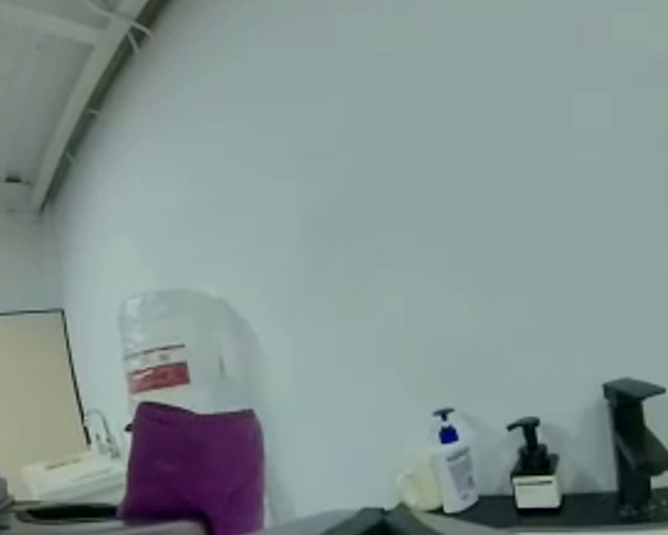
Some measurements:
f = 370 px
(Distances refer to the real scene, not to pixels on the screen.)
| line length the spot at [247, 336] to the spot at [223, 230] | 32.0 cm |
| distance camera to the spot at [548, 124] | 54.1 cm |
| foreground pick, the spot at [329, 1] vs the spot at [94, 368] | The spot at [329, 1] |
| camera-nearest of the spot at [442, 210] and the spot at [247, 336] | The spot at [442, 210] |
| the spot at [504, 514] vs the spot at [223, 230] farther | The spot at [223, 230] |
